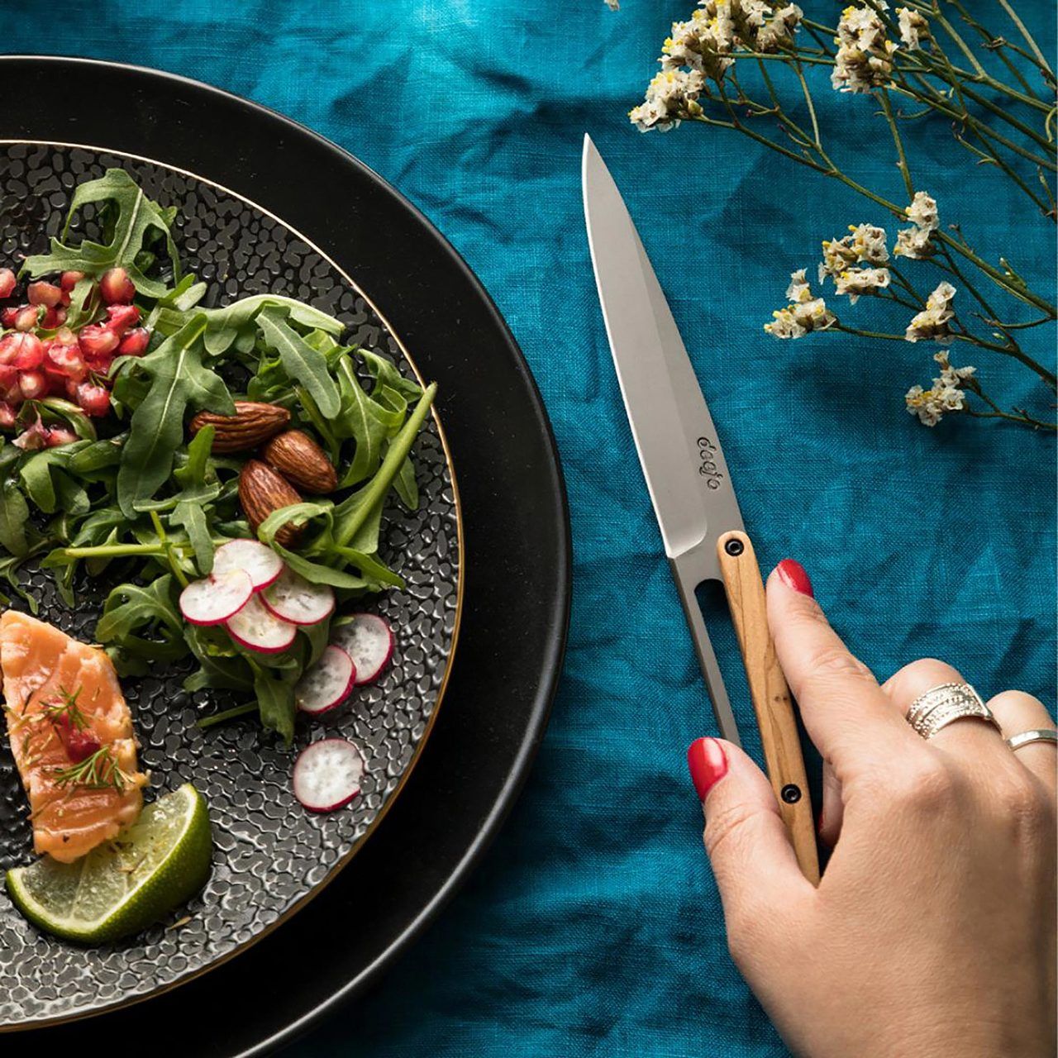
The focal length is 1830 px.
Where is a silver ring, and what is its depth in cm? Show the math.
Position in the image: (948, 709)
Endpoints: (907, 713), (985, 705)
Span in the image = √((985 − 907)² + (713 − 705)²) = 78 px
Physical span ≈ 1.9 cm
Distance from the camera = focal length × physical span ÷ span in the image = 1830 × 1.9 ÷ 78 = 44.6 cm
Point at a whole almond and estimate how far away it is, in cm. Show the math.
Position in the image: (242, 426)
Endpoints: (192, 433), (289, 417)
Span in the image = √((289 − 192)² + (433 − 417)²) = 98 px
Physical span ≈ 2.5 cm
Distance from the camera = focal length × physical span ÷ span in the image = 1830 × 2.5 ÷ 98 = 46.7 cm
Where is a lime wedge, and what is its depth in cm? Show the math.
Position in the image: (121, 874)
Endpoints: (30, 921), (208, 830)
Span in the image = √((208 − 30)² + (921 − 830)²) = 200 px
Physical span ≈ 4.9 cm
Distance from the camera = focal length × physical span ÷ span in the image = 1830 × 4.9 ÷ 200 = 44.8 cm
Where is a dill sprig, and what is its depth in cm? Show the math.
Position in the image: (94, 773)
Endpoints: (53, 774), (125, 773)
Span in the image = √((125 − 53)² + (774 − 773)²) = 72 px
Physical span ≈ 1.8 cm
Distance from the camera = focal length × physical span ÷ span in the image = 1830 × 1.8 ÷ 72 = 45.8 cm
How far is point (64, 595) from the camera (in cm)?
46.4
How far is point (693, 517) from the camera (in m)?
0.489
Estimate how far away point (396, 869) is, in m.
0.461
